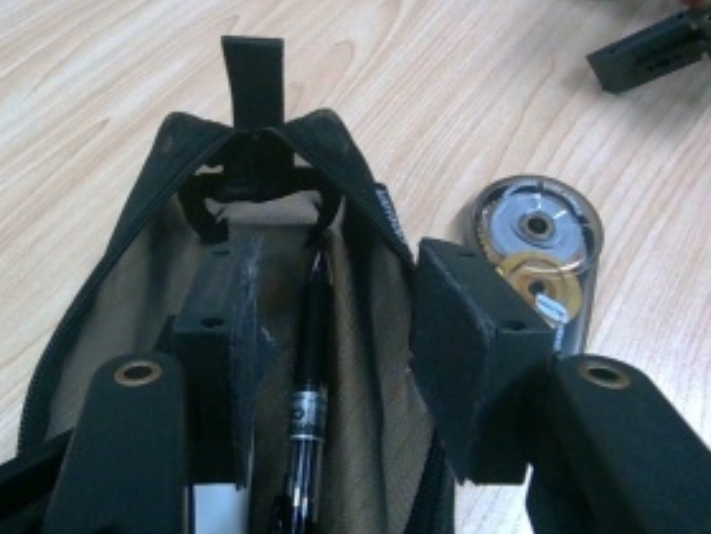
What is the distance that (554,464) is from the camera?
0.07 m

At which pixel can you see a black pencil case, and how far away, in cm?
(133, 296), 20.3 cm

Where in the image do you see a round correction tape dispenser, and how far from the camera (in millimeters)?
(539, 247), 215 millimeters

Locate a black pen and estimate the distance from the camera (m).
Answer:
(308,344), 0.192 m

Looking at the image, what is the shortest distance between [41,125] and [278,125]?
0.490 ft

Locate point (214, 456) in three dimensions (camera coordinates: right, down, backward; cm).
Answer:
(-2.1, 2.8, -7.9)

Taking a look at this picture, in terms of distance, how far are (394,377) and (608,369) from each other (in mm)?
118

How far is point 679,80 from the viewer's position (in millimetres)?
291

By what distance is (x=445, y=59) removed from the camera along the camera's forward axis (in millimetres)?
289

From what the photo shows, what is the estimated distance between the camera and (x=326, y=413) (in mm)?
187

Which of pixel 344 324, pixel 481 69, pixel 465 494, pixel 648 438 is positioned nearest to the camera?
pixel 648 438

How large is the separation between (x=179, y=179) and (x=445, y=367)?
91 mm

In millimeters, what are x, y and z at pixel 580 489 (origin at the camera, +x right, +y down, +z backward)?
(26, 26, -68)

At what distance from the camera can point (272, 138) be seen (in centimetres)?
17.6

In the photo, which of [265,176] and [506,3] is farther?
[506,3]

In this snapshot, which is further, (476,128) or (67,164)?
(476,128)

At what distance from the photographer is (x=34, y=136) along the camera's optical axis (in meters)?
0.24

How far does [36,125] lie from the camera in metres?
0.25

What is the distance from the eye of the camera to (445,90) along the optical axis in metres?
0.28
